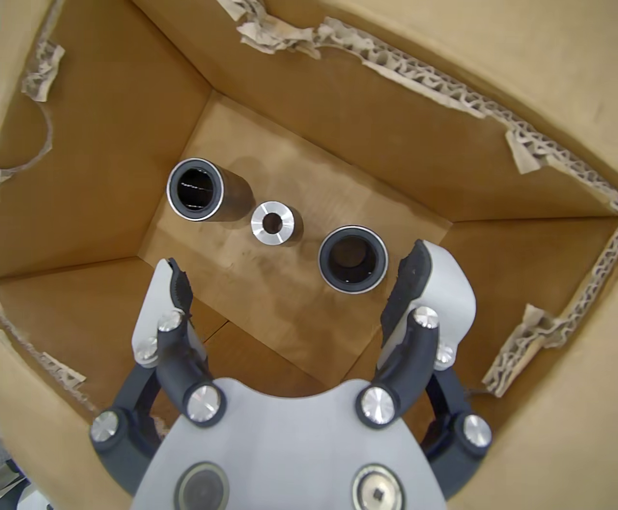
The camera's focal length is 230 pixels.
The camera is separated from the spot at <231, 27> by 4 in.
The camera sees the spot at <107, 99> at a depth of 6 in.
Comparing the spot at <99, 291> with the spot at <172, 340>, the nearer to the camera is the spot at <172, 340>.
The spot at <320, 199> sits 9 in from the camera.
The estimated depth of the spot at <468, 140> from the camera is 4 in.
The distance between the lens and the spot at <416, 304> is 3 in.
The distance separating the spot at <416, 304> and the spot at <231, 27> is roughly 6 in.
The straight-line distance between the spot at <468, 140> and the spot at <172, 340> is 5 in.
